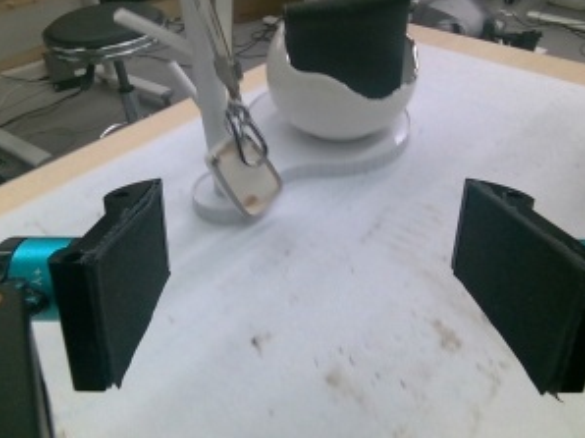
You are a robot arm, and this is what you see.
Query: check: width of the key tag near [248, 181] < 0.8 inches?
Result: no
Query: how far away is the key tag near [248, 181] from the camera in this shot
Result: approximately 12.8 inches
